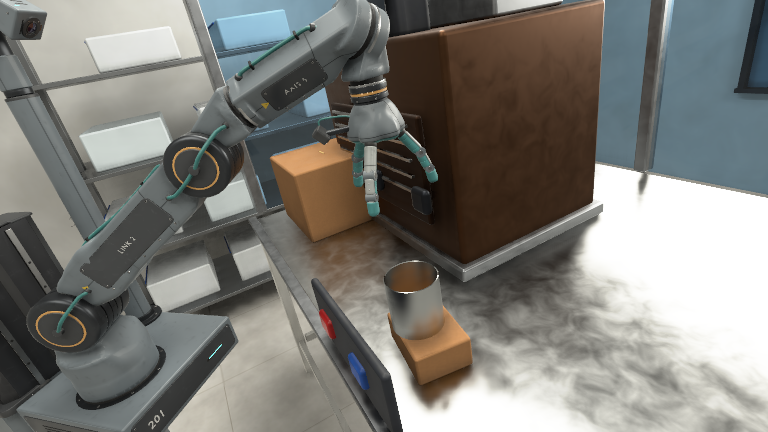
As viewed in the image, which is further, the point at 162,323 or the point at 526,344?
the point at 162,323

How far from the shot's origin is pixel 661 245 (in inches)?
40.28

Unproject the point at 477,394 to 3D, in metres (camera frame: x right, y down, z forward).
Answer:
(0.172, 0.328, 0.715)

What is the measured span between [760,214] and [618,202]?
33.9cm

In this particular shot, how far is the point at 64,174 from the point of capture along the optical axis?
79.5 cm

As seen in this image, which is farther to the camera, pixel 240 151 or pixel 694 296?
pixel 694 296

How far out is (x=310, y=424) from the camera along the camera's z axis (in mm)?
1749

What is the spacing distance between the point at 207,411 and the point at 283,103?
1884 millimetres

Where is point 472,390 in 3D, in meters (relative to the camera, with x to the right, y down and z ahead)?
(0.165, 0.325, 0.725)

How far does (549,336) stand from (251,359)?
1849mm

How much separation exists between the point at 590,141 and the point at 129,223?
1141 mm

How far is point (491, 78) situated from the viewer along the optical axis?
88.4 centimetres

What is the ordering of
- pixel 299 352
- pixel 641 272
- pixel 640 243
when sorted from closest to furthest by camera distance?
1. pixel 641 272
2. pixel 640 243
3. pixel 299 352

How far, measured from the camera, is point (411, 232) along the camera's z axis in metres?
1.243

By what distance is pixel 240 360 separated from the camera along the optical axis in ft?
7.225

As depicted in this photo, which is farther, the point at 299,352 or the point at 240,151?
the point at 299,352

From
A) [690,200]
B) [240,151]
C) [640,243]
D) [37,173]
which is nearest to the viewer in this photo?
[240,151]

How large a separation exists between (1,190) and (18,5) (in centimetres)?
251.5

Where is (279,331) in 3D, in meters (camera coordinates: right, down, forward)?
(-0.637, 0.705, 2.373)

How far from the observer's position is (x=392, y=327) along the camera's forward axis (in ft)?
2.761

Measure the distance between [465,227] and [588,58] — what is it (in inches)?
21.57

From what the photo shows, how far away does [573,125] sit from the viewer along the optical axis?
1.063 metres

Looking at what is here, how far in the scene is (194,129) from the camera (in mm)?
583
